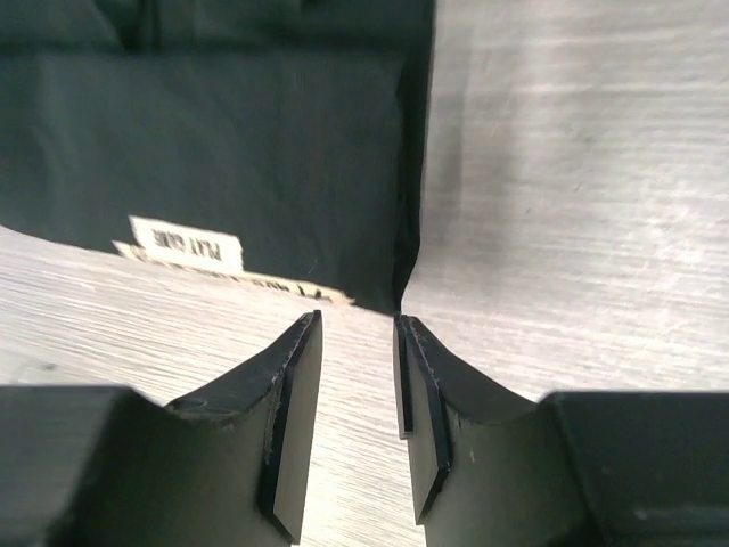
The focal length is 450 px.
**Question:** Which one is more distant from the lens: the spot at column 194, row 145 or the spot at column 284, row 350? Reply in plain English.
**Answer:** My answer is the spot at column 194, row 145.

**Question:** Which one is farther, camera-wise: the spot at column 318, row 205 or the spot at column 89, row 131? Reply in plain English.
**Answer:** That's the spot at column 89, row 131.

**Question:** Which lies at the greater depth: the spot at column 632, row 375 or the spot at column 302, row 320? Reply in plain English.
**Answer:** Looks like the spot at column 632, row 375.

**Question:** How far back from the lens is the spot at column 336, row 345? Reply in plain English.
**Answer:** Around 213 mm.

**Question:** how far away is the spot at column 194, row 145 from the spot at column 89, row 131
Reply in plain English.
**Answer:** Straight line: 54 mm.

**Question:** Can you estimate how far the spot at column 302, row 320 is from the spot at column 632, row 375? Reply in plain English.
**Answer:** They're about 125 mm apart.

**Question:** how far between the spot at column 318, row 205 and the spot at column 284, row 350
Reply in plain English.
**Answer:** Best guess: 68 mm.

